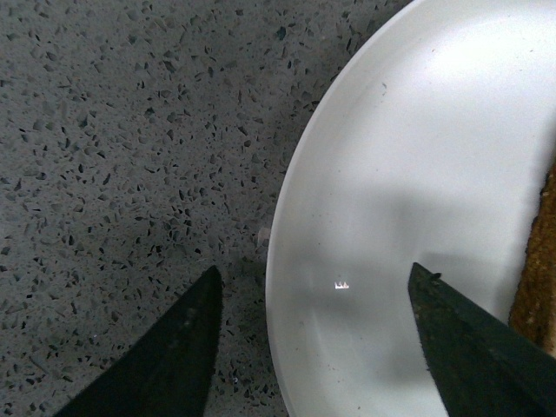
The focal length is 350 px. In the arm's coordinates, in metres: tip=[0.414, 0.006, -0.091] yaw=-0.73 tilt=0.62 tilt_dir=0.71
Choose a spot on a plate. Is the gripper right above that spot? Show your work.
Plate: at (423, 155)
Spot straight below the gripper: (309, 275)
Gap right in the image ≈ 0.035 m
Gap up in the image ≈ 0.038 m
Image right, in the arm's axes = (cos(yaw), sin(yaw)) = (cos(-0.73), sin(-0.73)) = (0.745, -0.667)
Image up, in the arm's axes = (-sin(yaw), cos(yaw)) = (0.667, 0.745)
Move = gap right × image right + gap up × image up = 0.035 × (0.745, -0.667) + 0.038 × (0.667, 0.745) = (0.051, 0.005) m
New position = tip + move = (0.414, 0.006) + (0.051, 0.005) = (0.465, 0.011) m
Length of the move = √(0.051² + 0.005²) = 0.051 m
Lined up (within 0.02 m)? 0.051 ≥ 0.02, so no
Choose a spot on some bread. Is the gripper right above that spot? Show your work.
Bread: at (533, 308)
Spot straight below the gripper: (309, 275)
Gap right in the image ≈ 0.068 m
Gap up in the image ≈ -0.009 m
Image right, in the arm's axes = (cos(yaw), sin(yaw)) = (cos(-0.73), sin(-0.73)) = (0.745, -0.667)
Image up, in the arm's axes = (-sin(yaw), cos(yaw)) = (0.667, 0.745)
Move = gap right × image right + gap up × image up = 0.068 × (0.745, -0.667) + (-0.009) × (0.667, 0.745) = (0.045, -0.052) m
New position = tip + move = (0.414, 0.006) + (0.045, -0.052) = (0.459, -0.046) m
Length of the move = √(0.045² + (-0.052)²) = 0.069 m
Lined up (within 0.02 m)? 0.069 ≥ 0.02, so no
